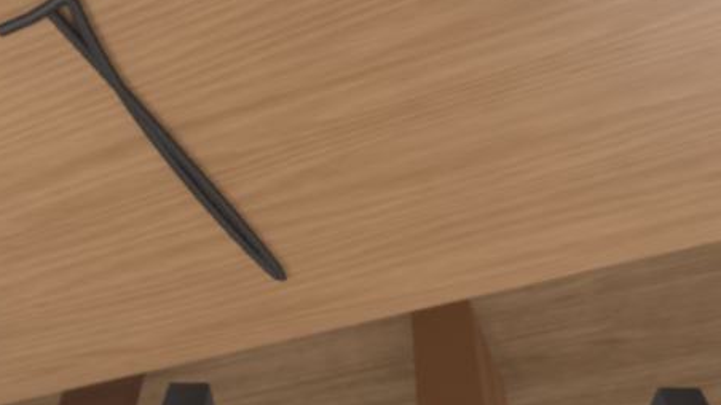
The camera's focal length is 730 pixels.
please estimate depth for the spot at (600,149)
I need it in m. Roughly 0.39 m.
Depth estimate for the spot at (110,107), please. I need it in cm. 37 cm, roughly.
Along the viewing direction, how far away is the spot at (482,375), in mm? Approximately 1626 mm.
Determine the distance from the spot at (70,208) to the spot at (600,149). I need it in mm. Best guess: 299 mm.
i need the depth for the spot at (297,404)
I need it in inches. Its depth is about 81 in.
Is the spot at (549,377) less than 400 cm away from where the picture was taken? Yes.
